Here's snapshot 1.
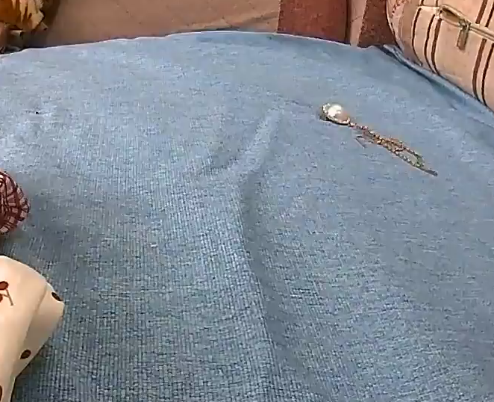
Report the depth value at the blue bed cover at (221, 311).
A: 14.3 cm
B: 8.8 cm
A
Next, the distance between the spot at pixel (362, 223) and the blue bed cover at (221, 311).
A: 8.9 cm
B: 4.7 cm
A
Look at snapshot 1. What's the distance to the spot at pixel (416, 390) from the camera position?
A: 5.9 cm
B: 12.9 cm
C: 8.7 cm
B
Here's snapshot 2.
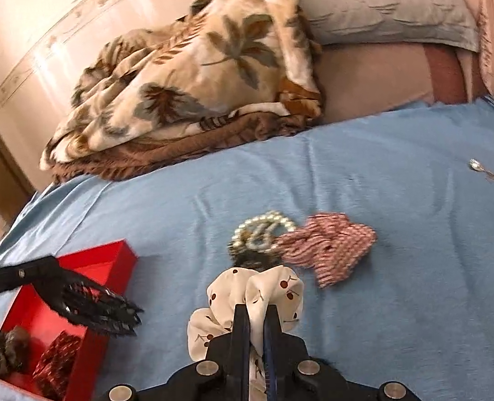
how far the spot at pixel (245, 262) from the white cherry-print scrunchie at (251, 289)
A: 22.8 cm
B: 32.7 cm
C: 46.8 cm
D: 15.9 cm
D
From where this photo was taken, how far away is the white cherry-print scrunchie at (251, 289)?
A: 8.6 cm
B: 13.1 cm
B
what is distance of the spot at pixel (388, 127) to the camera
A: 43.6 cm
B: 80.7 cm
A
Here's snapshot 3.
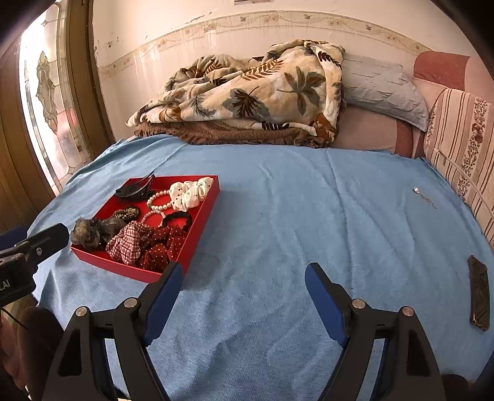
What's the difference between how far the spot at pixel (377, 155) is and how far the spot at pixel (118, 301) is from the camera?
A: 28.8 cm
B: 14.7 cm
A
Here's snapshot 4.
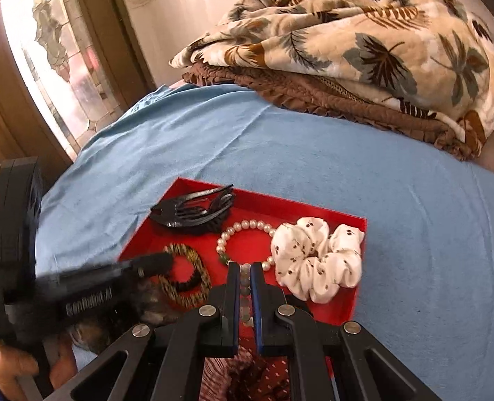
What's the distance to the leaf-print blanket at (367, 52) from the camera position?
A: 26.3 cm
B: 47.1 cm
A
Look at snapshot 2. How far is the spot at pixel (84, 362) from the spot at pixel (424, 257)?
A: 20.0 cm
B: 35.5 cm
B
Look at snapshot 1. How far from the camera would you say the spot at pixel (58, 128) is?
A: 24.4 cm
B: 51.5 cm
A
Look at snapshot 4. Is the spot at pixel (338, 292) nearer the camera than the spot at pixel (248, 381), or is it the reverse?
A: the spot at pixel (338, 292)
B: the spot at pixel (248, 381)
B
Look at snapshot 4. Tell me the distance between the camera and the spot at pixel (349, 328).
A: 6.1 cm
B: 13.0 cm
A
